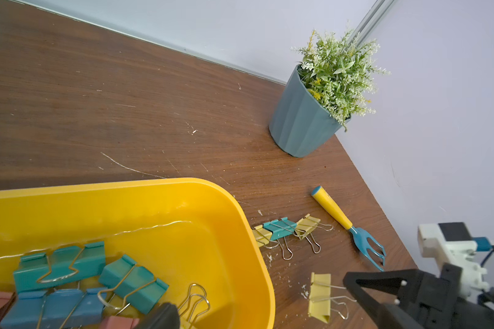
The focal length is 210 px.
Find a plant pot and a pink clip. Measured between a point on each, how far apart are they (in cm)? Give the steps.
Plant pot: at (302, 125), depth ≈ 37.3 cm
Pink clip: at (115, 325), depth ≈ 16.6 cm
Offset across the image ≈ 27.4 cm
Depth offset = 37.3 − 16.6 = 20.7 cm
Total distance = √(offset across the image² + depth offset²) = √(27.4² + 20.7²) = 34.3 cm
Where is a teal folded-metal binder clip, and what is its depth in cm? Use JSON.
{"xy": [72, 263], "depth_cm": 17.2}
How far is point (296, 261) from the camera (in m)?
0.314
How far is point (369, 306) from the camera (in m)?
0.214
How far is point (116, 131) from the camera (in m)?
0.262
